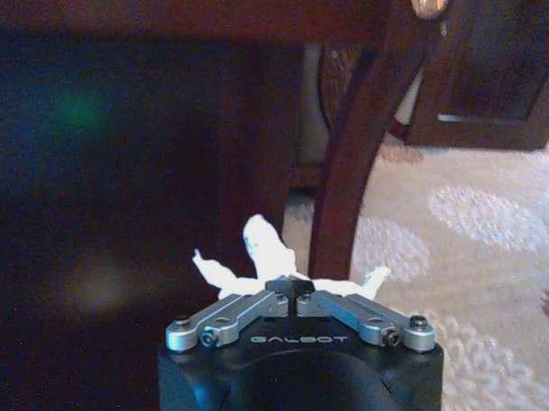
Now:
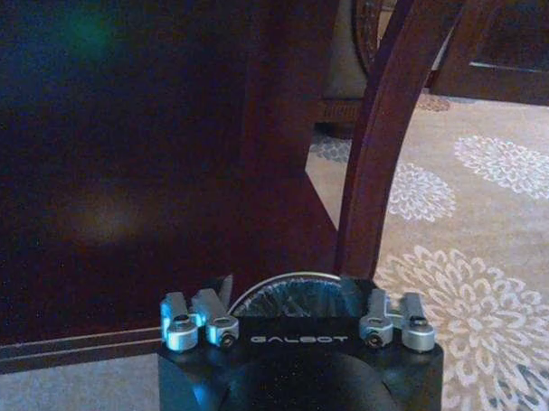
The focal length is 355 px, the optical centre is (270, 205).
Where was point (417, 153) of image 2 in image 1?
[392, 209]
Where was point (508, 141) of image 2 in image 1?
[479, 190]
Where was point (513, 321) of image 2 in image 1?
[487, 384]
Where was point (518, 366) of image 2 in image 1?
out of view
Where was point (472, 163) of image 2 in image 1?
[445, 216]
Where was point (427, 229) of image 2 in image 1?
[402, 290]
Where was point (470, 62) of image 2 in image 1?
[438, 115]
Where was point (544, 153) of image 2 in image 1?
[513, 200]
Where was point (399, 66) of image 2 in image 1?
[341, 178]
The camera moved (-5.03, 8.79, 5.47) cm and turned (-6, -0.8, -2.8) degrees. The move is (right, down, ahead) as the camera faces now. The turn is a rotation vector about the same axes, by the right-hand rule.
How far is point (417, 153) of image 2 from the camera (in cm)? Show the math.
In image 1: (392, 209)
Lens distortion: small
With the camera's turn undone = (392, 209) rotated by (6, 0.8, 2.8) degrees = (399, 178)
Disparity in y = 178 - 153 = 25 px
Pixels from centre = 178 - 205 = -27 px
Depth = (focal length * move down - pixels from centre * move ahead) / disparity = (355 * 8.79 - (-27) * 5.47) / 25 = (3120.45 - (-147.69)) / 25 = 3268.14 / 25 = 130.7 cm
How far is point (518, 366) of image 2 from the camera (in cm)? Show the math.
In image 1: out of view, so can't triangulate
Depth ≈ 68.8 cm
